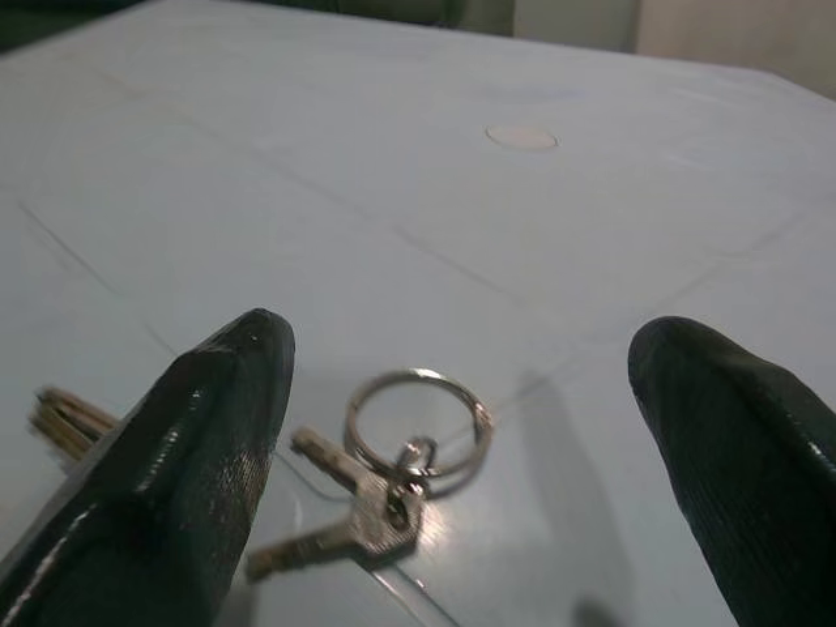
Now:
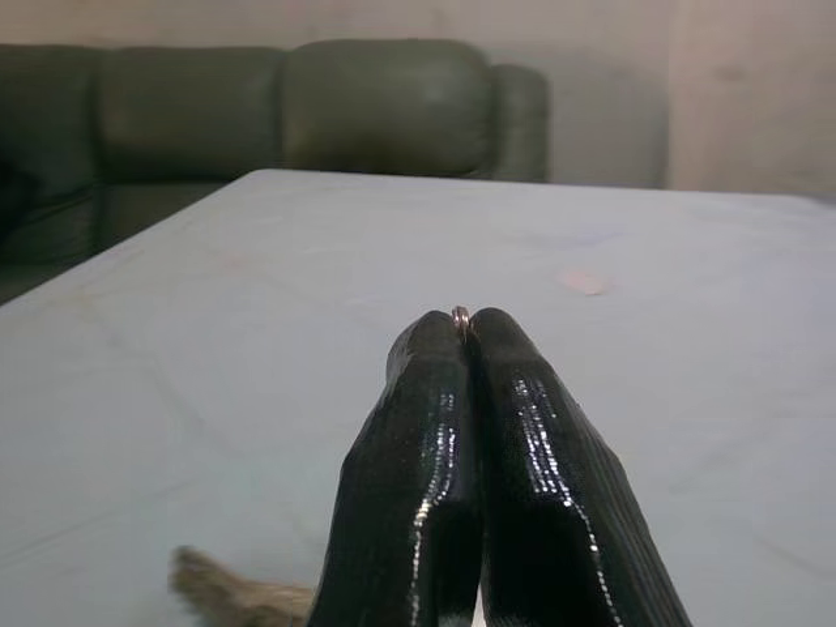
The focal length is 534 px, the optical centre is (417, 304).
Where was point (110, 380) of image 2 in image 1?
out of view
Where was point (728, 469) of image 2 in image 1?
hidden
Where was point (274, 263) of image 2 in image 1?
[197, 101]
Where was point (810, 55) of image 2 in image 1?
out of view
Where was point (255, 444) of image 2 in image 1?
[167, 309]
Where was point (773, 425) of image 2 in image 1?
[739, 304]
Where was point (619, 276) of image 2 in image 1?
[589, 141]
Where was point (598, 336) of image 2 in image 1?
[564, 204]
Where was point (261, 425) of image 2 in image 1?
[175, 286]
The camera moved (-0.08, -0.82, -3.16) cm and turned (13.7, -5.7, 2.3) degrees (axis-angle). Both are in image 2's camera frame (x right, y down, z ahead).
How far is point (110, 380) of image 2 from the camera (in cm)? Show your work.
Match in image 1: out of view, so can't triangulate
Estimated depth ≈ 25.8 cm
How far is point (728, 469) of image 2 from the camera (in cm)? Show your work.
Match in image 1: hidden, so can't triangulate
Estimated depth ≈ 20.3 cm
